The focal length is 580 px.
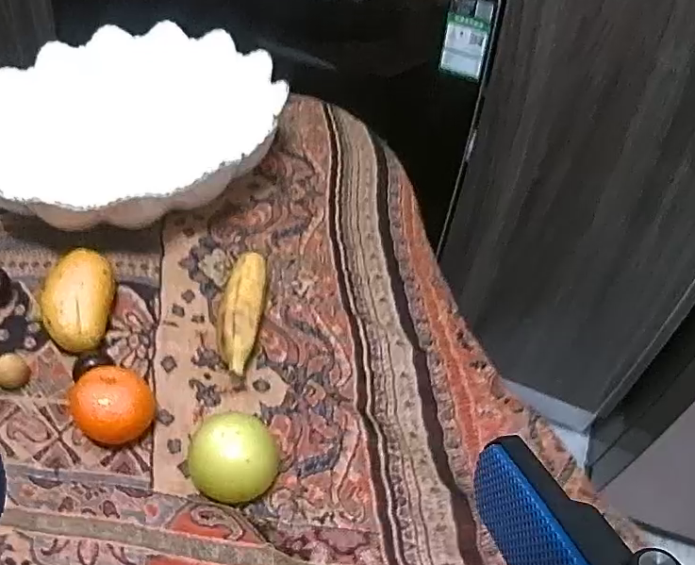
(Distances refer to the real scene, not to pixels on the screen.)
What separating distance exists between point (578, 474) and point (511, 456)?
25.6 cm

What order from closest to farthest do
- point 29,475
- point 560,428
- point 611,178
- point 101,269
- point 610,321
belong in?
point 29,475 → point 101,269 → point 611,178 → point 610,321 → point 560,428

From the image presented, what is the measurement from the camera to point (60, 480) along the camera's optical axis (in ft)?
0.94

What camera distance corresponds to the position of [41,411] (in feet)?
1.03

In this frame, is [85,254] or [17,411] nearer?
[17,411]

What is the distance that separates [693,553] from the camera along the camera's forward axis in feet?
2.38

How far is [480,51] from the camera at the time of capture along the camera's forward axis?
1.792 ft

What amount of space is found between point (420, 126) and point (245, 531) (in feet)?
1.59

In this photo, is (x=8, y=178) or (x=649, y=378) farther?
(x=649, y=378)

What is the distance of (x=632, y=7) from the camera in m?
0.46

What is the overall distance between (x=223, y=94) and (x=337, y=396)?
322 millimetres

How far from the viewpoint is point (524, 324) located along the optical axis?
0.78 meters

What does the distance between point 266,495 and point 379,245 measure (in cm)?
21.5

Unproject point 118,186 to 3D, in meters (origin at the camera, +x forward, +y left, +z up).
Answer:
(0.460, 0.191, 0.082)

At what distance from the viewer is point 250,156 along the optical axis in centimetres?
42.5

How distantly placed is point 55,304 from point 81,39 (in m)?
0.54

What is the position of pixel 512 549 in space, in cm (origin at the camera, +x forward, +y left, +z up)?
(9.8, -3.3, -4.9)

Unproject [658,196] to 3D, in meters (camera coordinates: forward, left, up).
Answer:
(0.575, -0.349, 0.090)

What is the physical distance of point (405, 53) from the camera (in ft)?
1.91

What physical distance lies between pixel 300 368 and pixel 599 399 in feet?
2.08

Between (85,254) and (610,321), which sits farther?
(610,321)

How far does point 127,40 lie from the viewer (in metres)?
0.53

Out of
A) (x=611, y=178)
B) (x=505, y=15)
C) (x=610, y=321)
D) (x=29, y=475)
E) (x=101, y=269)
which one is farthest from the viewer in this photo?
(x=610, y=321)
